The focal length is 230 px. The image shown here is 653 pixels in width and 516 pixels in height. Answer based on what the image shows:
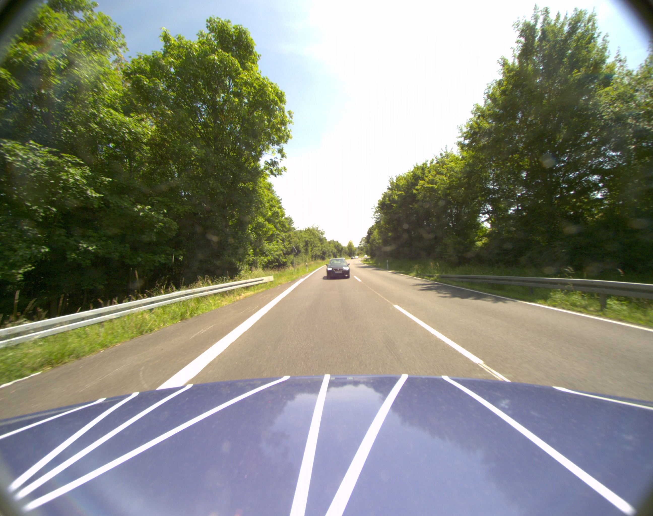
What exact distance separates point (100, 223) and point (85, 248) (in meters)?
1.51

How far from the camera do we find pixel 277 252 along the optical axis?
31234 mm

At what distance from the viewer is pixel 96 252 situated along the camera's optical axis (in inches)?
342

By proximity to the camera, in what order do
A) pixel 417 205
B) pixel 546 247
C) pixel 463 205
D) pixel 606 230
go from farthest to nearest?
pixel 417 205 → pixel 463 205 → pixel 546 247 → pixel 606 230

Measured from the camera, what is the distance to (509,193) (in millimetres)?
13499

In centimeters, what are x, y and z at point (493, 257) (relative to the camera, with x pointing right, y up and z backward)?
(1109, 23, -1531)

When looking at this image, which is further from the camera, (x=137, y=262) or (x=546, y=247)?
(x=546, y=247)

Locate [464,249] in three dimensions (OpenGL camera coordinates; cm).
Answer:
(1117, 93, -1877)

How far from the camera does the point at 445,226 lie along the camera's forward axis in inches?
870

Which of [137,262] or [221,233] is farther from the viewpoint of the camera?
[221,233]

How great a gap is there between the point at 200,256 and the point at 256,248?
7.12 metres

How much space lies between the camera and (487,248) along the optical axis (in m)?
16.1

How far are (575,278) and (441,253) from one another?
1209 centimetres

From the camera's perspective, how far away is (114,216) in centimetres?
1013

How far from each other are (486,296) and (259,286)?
10.8 meters

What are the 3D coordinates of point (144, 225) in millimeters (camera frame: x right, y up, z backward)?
(-7832, 1505, -9806)

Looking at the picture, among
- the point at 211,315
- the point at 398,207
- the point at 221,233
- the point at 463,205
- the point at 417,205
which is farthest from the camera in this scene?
the point at 398,207

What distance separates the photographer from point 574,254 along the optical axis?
32.3 ft

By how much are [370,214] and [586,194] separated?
42.0 m

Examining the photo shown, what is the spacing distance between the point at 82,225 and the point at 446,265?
24.0 m

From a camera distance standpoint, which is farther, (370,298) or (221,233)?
(221,233)

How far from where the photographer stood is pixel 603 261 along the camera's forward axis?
9965 mm

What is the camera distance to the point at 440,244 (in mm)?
24460
